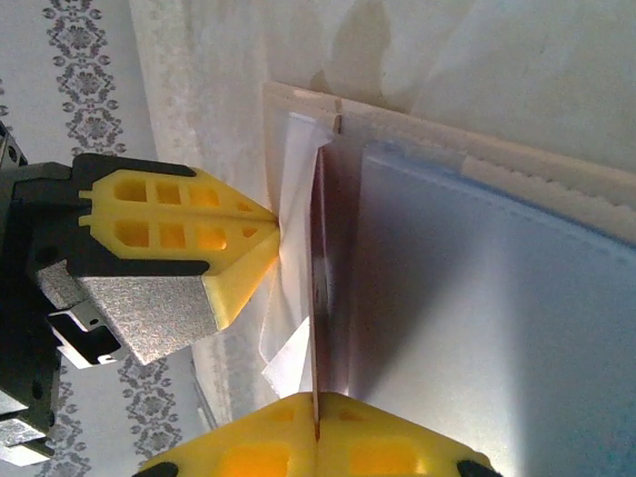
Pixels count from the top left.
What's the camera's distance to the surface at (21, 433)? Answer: 11.8 cm.
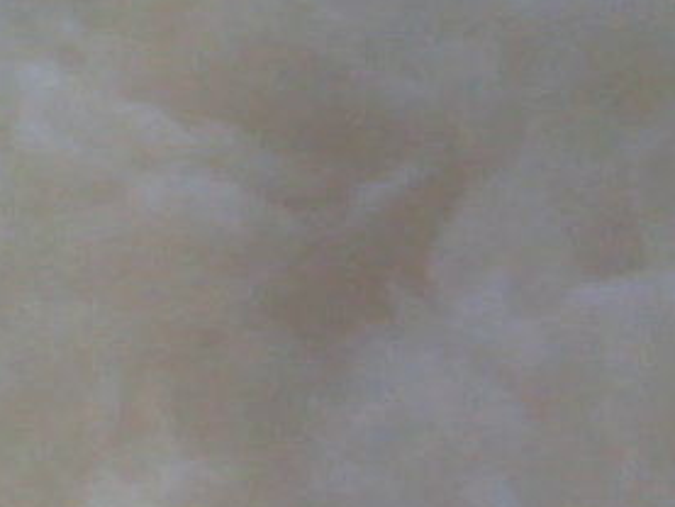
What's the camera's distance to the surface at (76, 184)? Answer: 16.6 cm.
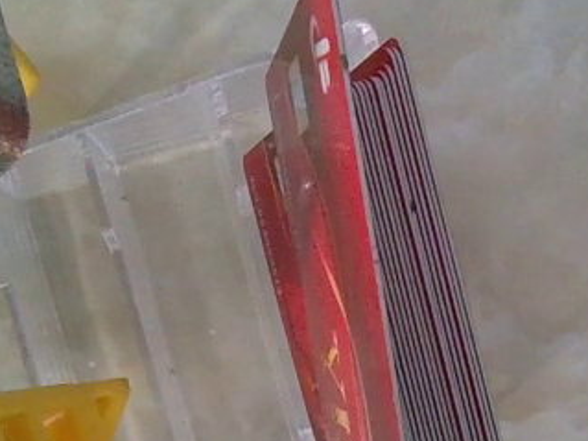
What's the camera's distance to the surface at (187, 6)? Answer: 21.4 cm.
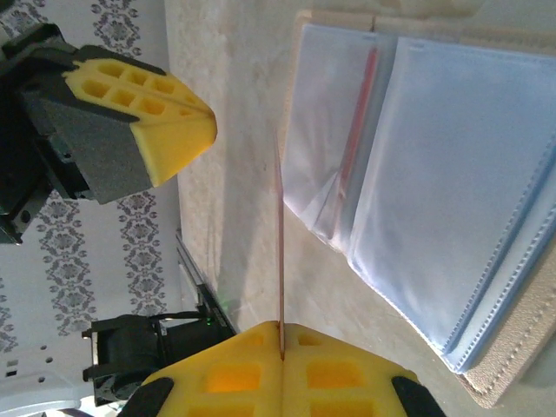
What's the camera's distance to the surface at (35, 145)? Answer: 15.3 cm.
